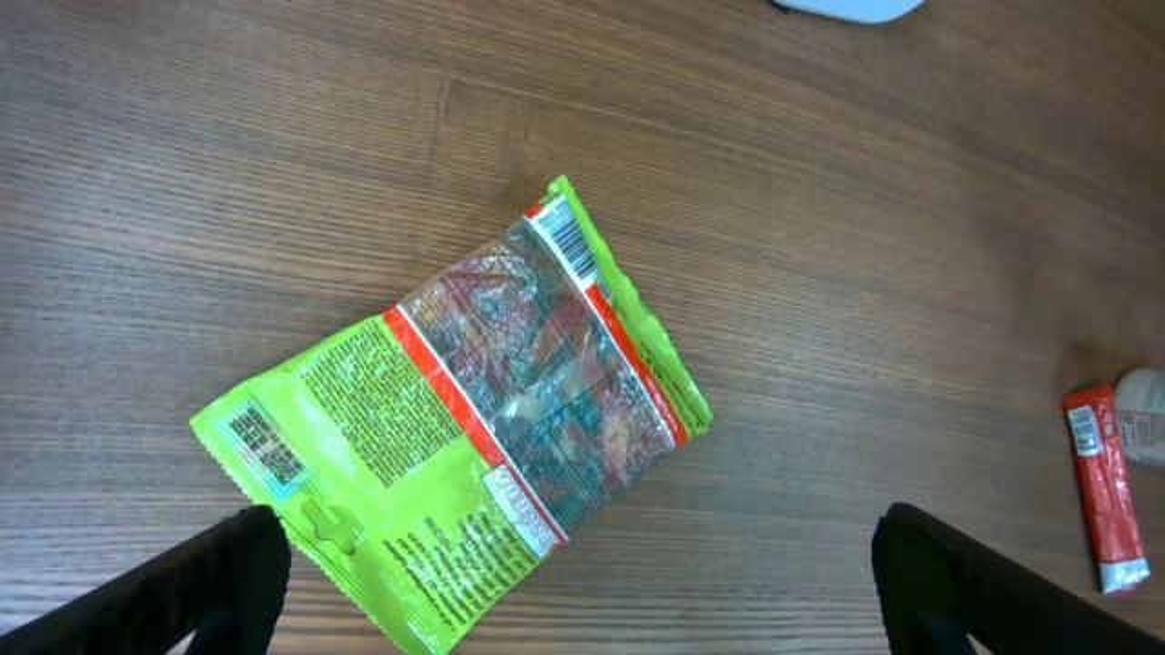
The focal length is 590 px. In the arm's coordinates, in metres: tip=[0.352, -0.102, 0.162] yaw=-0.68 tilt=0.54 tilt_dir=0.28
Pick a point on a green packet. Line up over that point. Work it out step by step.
Green packet: at (446, 435)
Going straight down, the gripper lands at: (456, 402)
Offset right in the image ≈ -0.003 m
Offset up in the image ≈ -0.014 m
Image right, in the arm's axes = (cos(yaw), sin(yaw)) = (cos(-0.68), sin(-0.68)) = (0.778, -0.629)
Image up, in the arm's axes = (-sin(yaw), cos(yaw)) = (0.629, 0.778)
Move = offset right * image right + offset up * image up = -0.003 * (0.778, -0.629) + (-0.014) * (0.629, 0.778) = (-0.011, -0.009) m
Goal = tip + move = (0.352, -0.102) + (-0.011, -0.009) = (0.341, -0.111) m
Distance to move = sqrt((-0.011)^2 + (-0.009)^2) = 0.014 m
Lined up before moving (within 0.02 m)? 0.014 < 0.02, so yes
